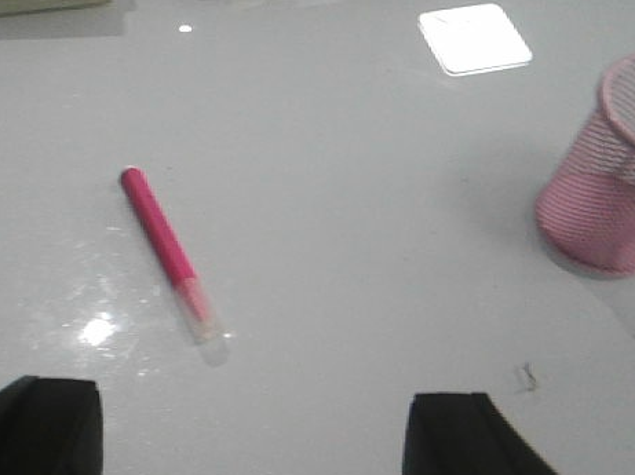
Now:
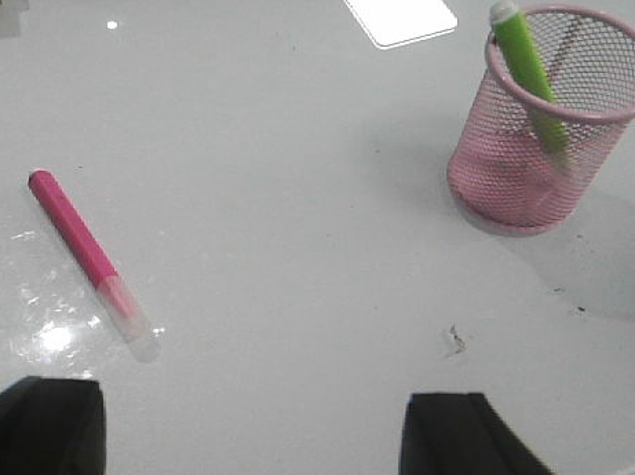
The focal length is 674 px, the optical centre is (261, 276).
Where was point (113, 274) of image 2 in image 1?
[192, 276]
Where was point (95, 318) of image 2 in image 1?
[170, 318]
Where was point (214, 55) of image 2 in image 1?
[305, 70]
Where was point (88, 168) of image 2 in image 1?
[175, 170]
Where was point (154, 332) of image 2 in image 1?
[226, 337]
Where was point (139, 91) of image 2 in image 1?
[230, 99]
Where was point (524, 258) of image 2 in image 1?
[606, 302]
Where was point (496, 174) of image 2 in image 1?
[586, 214]
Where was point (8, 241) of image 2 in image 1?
[94, 234]
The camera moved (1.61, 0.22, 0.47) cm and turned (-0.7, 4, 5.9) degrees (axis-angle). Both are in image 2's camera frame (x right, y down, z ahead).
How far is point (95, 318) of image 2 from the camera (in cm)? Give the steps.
Match in image 1: (170, 318)
Lens distortion: small
Without the rotation = (170, 318) rotated by (0.7, -4, -5.9) degrees = (126, 322)
Shift in x = 126 - 95 = 31 px
Pixels from centre = 126 - 261 = -135 px
Depth = (focal length * move right - pixels from centre * move ahead) / shift = (674 * 1.61 - (-135) * 0.47) / 31 = (1085.14 - (-63.45)) / 31 = 1148.59 / 31 = 37.1 cm
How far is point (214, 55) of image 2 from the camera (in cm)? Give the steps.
Match in image 1: (305, 70)
Lens distortion: small
Without the rotation = (305, 70) rotated by (0.7, -4, -5.9) degrees = (236, 60)
Shift in x = 236 - 214 = 22 px
Pixels from centre = 236 - 261 = -25 px
Depth = (focal length * move right - pixels from centre * move ahead) / shift = (674 * 1.61 - (-25) * 0.47) / 22 = (1085.14 - (-11.75)) / 22 = 1096.89 / 22 = 49.9 cm
